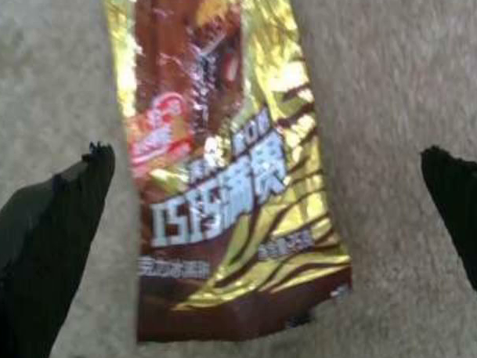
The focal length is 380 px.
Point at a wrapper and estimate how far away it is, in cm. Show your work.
Position in the image: (217, 136)
Opposite edges: (122, 114), (312, 93)
Span in pixels = √((312 − 122)² + (114 − 93)²) = 191 px
Real span ≈ 7.4 cm
Depth = focal length × real span / span in pixels = 380 × 7.4 / 191 = 14.7 cm
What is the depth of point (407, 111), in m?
0.153
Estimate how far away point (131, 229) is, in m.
0.160
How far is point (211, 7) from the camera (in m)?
0.147
